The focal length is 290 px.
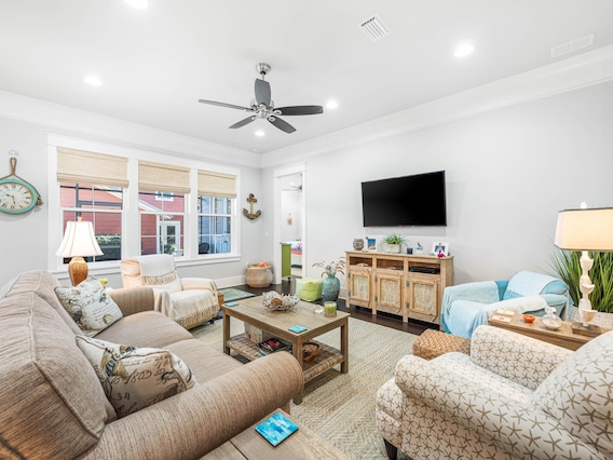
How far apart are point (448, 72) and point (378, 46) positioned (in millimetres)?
988

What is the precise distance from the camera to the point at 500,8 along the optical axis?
220 cm

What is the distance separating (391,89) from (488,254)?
2335mm

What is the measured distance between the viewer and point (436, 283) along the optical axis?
3.54m

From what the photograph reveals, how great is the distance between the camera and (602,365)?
94cm

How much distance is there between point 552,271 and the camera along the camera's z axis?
3095 millimetres

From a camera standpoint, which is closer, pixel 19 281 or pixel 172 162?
pixel 19 281

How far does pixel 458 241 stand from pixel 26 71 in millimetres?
5354

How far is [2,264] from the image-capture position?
3666 millimetres

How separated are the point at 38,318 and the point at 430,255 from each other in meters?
3.85

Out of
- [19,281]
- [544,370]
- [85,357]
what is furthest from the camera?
[19,281]

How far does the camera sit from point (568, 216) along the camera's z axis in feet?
6.01

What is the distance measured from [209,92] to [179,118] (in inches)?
44.9

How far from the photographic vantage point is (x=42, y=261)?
12.8 ft

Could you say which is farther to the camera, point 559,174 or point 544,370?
point 559,174

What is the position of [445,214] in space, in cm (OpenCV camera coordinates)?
(183, -21, 379)

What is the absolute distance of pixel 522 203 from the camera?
129 inches

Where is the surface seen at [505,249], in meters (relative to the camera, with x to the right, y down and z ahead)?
(2.35, 0.24, 3.39)

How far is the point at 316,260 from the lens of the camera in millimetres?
5519

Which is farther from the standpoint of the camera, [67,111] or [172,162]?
[172,162]

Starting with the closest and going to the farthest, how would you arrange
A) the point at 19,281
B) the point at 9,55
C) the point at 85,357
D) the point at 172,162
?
the point at 85,357 < the point at 19,281 < the point at 9,55 < the point at 172,162

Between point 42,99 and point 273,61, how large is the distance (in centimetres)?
325

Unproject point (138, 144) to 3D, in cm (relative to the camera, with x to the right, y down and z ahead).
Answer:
(-277, -141, 475)
